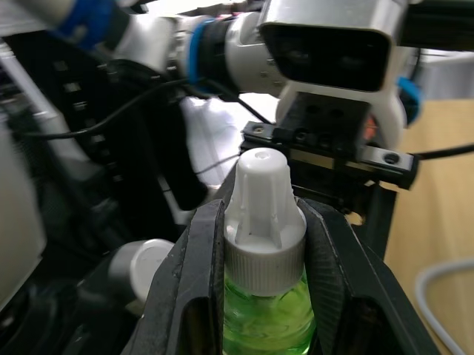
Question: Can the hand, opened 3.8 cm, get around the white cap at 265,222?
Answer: Yes

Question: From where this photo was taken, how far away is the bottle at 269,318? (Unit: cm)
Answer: Around 9.4 cm

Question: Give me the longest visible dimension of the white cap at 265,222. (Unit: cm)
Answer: Around 4.3 cm

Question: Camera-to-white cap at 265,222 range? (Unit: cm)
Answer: Around 8.0 cm

